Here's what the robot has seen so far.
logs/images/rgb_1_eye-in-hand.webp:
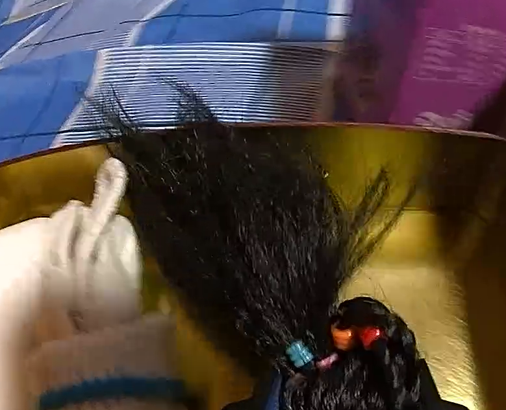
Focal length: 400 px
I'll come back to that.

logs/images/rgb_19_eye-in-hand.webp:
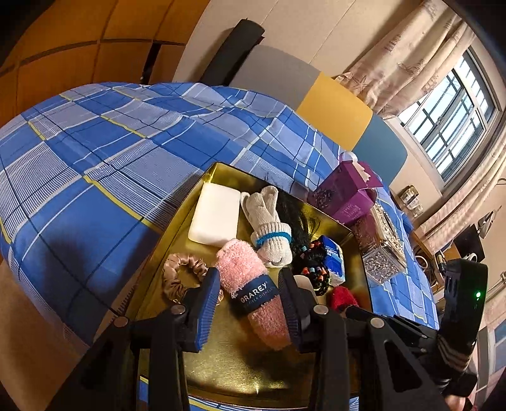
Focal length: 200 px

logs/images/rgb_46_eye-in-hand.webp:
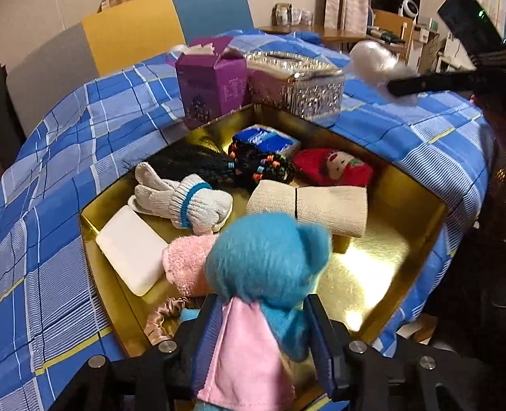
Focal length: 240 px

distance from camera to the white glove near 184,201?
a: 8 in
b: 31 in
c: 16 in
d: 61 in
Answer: a
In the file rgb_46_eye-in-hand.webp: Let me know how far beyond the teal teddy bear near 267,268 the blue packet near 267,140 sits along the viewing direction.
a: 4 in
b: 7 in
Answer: b
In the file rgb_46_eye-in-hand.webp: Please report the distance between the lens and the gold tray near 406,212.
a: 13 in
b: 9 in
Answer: b
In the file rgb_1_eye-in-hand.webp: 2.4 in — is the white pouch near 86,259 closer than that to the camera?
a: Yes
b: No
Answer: b
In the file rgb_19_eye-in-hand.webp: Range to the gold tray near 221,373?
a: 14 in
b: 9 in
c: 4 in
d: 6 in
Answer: d
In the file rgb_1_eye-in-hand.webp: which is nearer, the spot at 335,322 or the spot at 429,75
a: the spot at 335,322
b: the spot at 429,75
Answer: a
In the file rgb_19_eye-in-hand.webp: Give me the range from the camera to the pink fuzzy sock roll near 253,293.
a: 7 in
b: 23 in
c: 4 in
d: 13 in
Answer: a
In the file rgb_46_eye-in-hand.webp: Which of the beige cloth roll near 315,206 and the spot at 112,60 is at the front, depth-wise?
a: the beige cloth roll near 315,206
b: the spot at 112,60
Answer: a
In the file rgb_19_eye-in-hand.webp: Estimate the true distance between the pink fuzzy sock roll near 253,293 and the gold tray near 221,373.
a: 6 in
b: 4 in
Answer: b
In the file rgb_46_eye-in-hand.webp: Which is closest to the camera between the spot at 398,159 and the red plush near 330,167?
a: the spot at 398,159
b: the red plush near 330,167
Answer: b
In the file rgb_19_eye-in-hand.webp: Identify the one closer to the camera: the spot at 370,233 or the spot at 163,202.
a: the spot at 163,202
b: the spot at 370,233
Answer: a
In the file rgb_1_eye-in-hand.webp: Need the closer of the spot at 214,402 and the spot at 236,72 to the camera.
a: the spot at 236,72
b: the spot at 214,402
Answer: b
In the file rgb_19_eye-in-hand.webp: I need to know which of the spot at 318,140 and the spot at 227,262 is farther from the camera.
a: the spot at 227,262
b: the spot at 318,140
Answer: b
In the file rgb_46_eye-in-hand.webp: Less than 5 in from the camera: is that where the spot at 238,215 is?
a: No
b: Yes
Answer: a
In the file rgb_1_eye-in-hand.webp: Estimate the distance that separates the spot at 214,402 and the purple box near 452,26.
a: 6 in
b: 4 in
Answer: a
